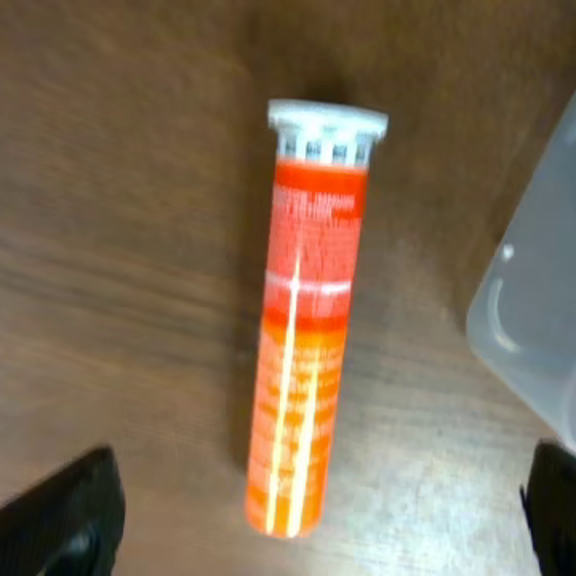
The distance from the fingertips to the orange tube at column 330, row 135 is 91 mm.
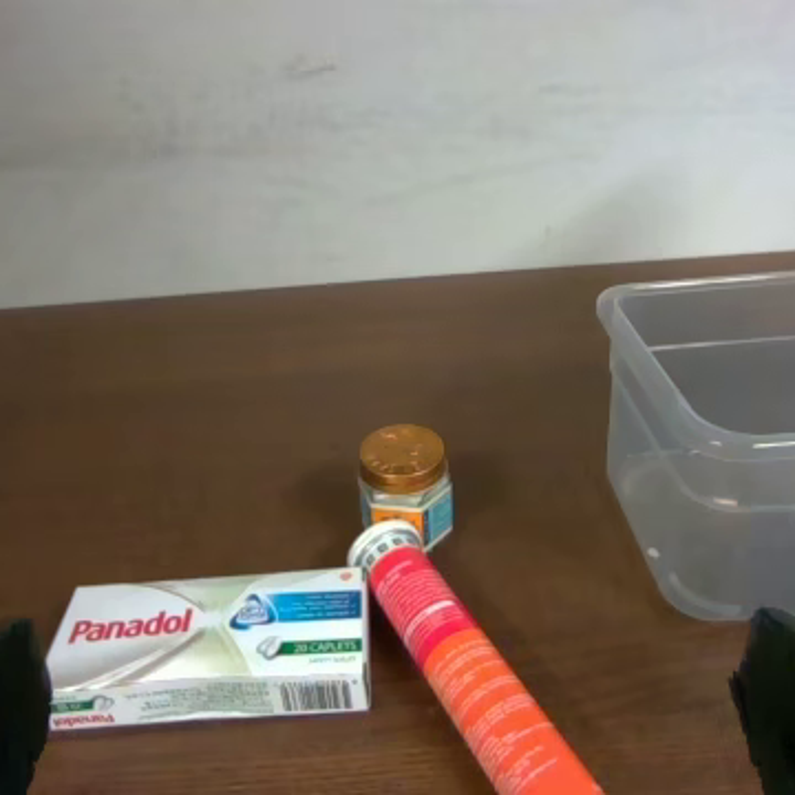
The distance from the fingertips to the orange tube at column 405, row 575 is 195 mm.
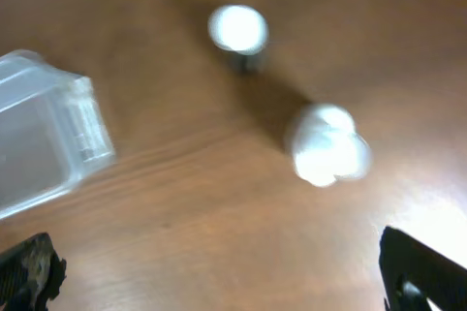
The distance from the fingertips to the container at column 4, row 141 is 398 mm.
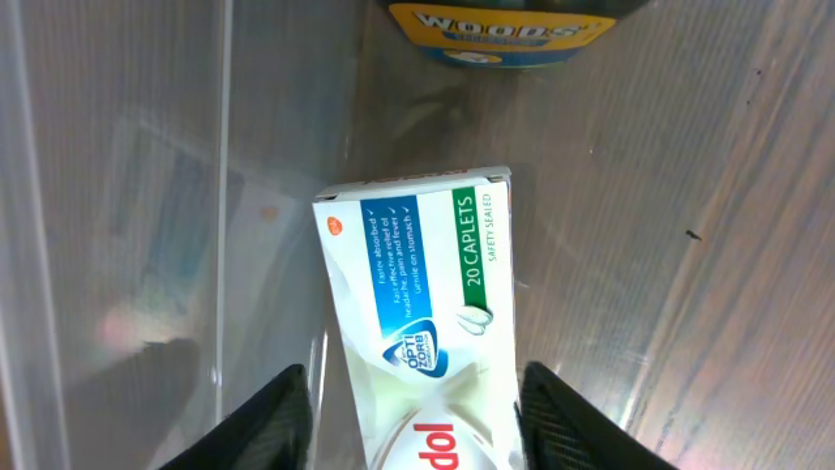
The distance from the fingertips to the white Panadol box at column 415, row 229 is 38 mm.
